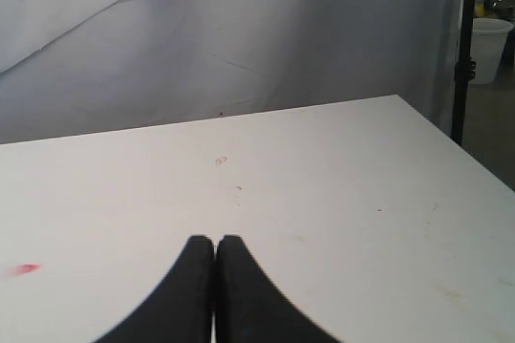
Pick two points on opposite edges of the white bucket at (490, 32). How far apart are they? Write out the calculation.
Actual span ~ 33.2 cm
Edge pixels: (488, 82), (493, 19)
Span in the image = sqrt((493 - 488)**2 + (82 - 19)**2) = 63 px
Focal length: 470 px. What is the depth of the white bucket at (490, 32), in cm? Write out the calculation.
Distance from the camera = focal length * actual span / span in the image = 470 * 33.2 / 63 = 247.7 cm
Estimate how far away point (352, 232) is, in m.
0.44
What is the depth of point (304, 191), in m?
0.51
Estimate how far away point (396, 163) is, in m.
0.54
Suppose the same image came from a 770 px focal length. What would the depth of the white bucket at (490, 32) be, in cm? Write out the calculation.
Distance from the camera = focal length * actual span / span in the image = 770 * 33.2 / 63 = 405.8 cm
